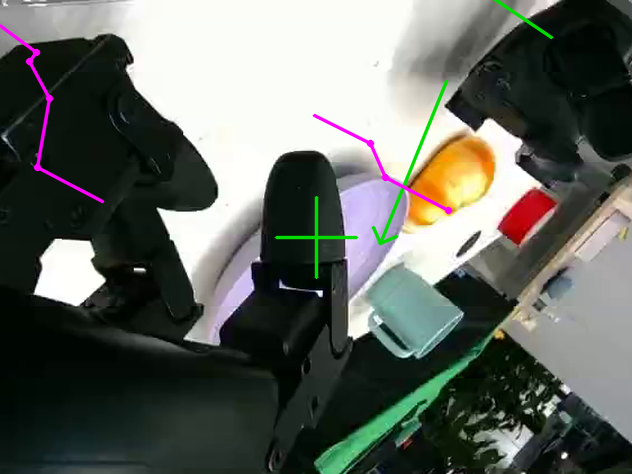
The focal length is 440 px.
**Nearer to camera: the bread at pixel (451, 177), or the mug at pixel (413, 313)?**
the bread

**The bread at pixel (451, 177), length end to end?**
9.7 centimetres

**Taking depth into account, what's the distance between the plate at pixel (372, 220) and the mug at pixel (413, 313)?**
18.3 centimetres

